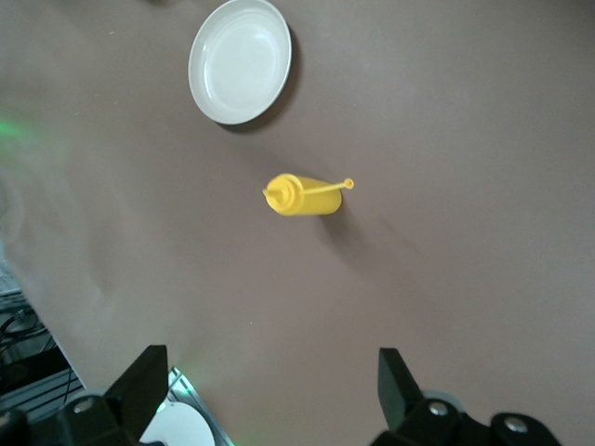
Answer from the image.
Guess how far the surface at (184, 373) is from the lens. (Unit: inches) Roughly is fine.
27
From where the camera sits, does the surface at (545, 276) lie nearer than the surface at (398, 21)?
Yes
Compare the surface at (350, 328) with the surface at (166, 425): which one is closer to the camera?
surface at (350, 328)
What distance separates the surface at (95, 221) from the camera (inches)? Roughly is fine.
31
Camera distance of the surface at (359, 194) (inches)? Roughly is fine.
21
